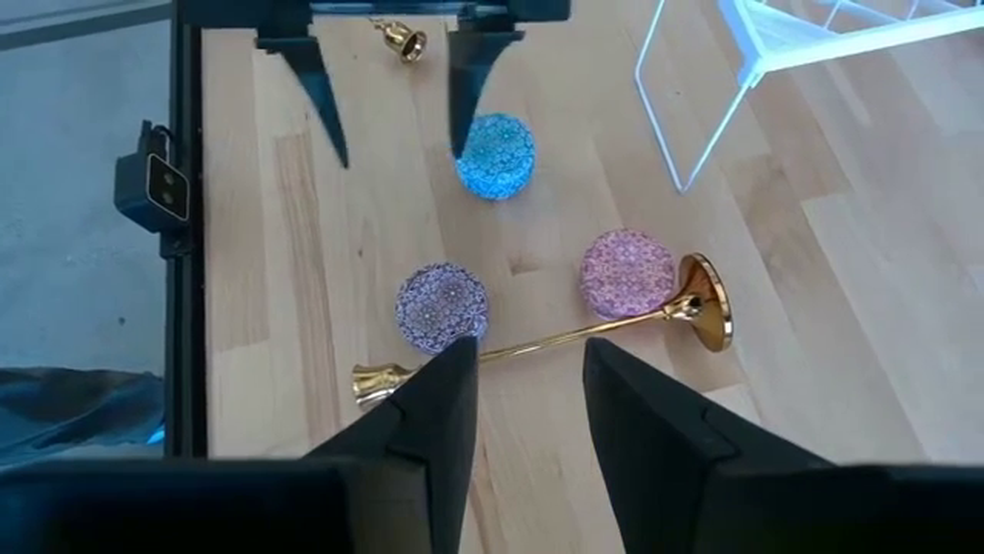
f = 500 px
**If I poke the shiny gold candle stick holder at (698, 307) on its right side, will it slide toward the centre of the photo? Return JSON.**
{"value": "yes"}

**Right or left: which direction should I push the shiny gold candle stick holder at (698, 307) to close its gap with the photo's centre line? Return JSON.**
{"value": "left"}

